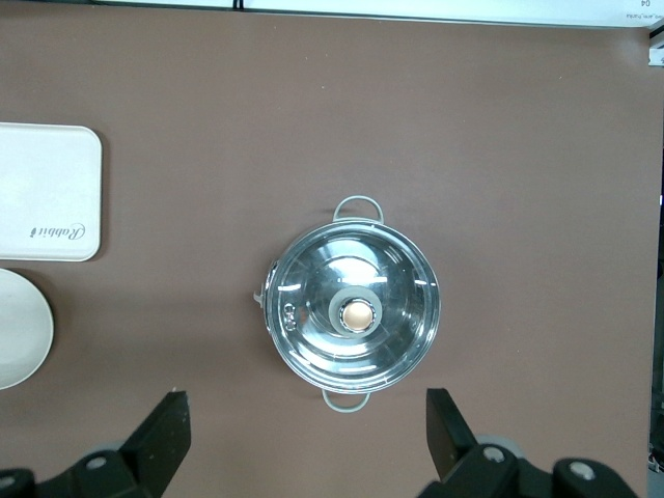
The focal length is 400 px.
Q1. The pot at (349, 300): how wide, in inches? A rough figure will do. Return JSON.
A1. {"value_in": 10}

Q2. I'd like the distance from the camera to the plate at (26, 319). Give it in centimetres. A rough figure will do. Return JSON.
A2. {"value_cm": 65}

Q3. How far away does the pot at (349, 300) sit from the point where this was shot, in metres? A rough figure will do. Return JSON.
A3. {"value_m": 0.51}

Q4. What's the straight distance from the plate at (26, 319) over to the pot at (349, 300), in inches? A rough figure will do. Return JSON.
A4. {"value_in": 21}

